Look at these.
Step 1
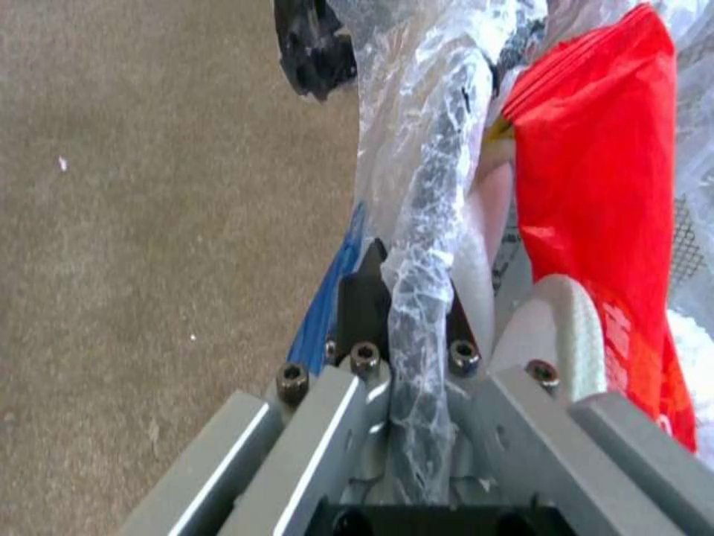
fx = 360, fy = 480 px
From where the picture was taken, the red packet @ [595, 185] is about 14.7 centimetres away.
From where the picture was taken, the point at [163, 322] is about 38.5 centimetres away.
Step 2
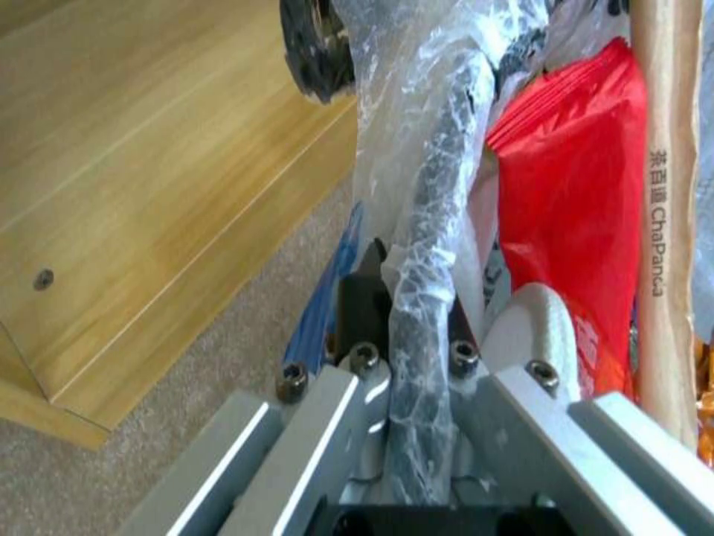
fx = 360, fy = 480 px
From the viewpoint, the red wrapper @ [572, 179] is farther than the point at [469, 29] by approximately 2.3 centimetres.
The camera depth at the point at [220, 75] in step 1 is 55.5 centimetres.
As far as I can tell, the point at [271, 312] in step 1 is 42.1 centimetres from the camera.
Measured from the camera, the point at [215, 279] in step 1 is 41.9 centimetres away.
